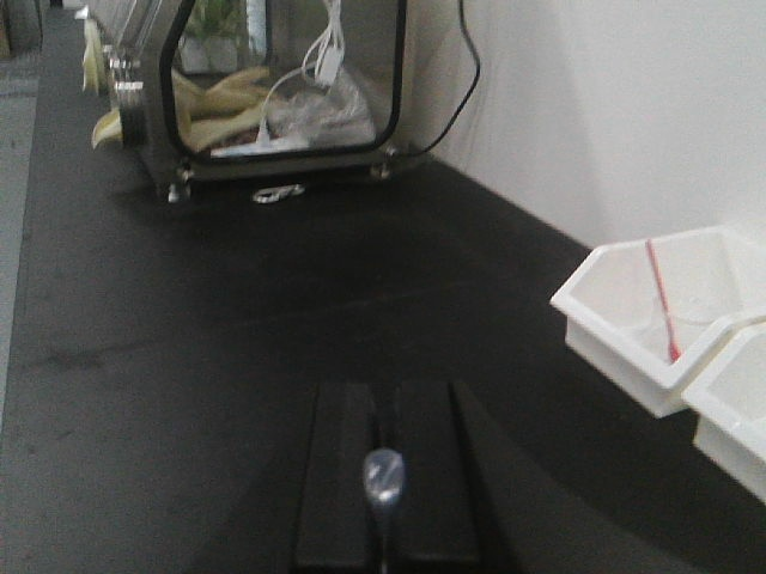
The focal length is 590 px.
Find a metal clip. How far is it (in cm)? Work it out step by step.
Position in the image: (272, 194)
Edges: (252, 198), (304, 190)
Apparent size = sqrt((304 - 252)^2 + (198 - 190)^2) = 53 px
True size ≈ 9.2 cm
Distance = focal length * true size / apparent size = 590 * 9.2 / 53 = 102.4 cm
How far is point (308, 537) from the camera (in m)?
0.076
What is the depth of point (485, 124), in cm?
108.2
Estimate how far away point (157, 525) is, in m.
0.428
